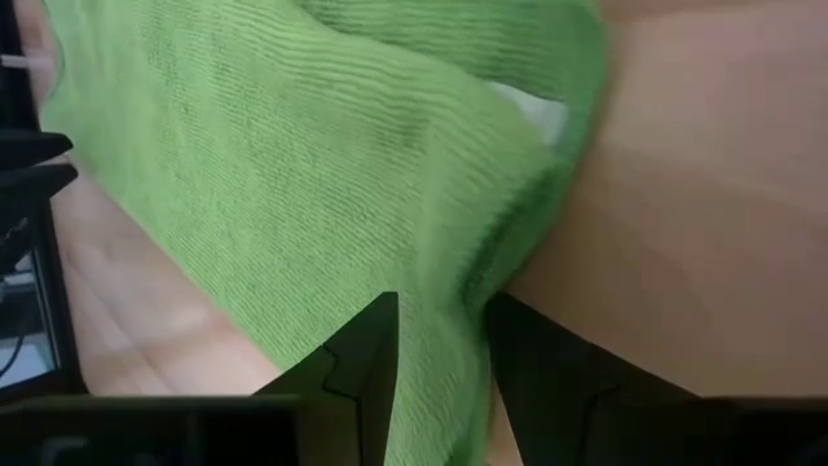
What's the left-right separation from the fingertips to the green towel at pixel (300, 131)?
4.9 cm to the left

In which direction and by how much should the end effector translate sideways to align with the white tag at pixel (545, 111)?
1.9 cm to the right

In the direction the fingers point, how far is the green towel ahead of the jaws?
5.2 cm

In the eye-in-hand camera, how far vertically is the green towel from the gripper's approach line?
3.8 cm up

From what the wrist cam shows, up or down to be dead-on the white tag at pixel (545, 111)?
Up

